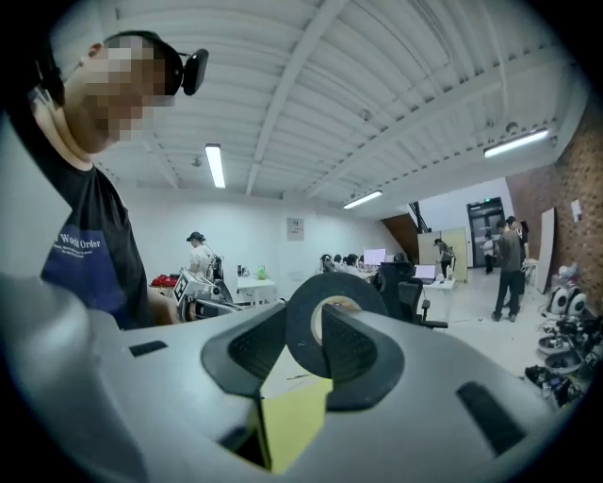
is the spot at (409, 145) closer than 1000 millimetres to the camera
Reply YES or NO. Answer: NO.
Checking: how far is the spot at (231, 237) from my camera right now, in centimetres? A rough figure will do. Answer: Approximately 312 centimetres.
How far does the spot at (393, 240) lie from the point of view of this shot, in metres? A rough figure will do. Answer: Approximately 5.84 metres.
